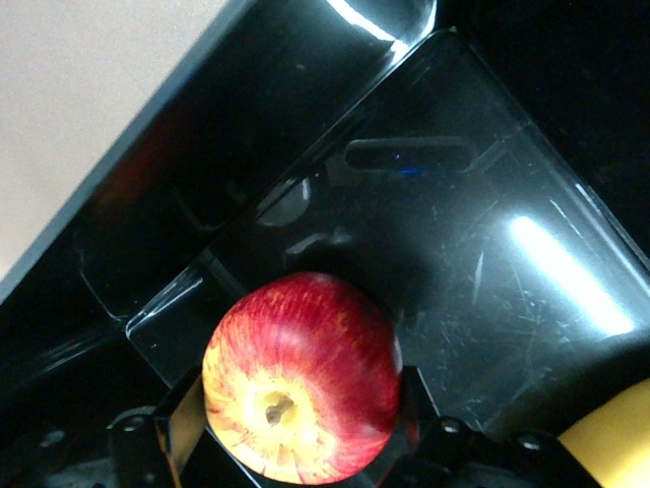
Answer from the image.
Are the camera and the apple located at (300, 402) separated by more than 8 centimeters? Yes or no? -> yes
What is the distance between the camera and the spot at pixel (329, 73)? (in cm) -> 12.0 centimeters
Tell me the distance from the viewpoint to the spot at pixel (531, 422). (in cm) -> 17.6 centimeters
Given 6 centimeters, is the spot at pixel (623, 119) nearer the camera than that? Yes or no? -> no
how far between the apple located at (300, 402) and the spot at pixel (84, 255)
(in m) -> 0.077 meters
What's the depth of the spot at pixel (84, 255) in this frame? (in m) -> 0.109 meters
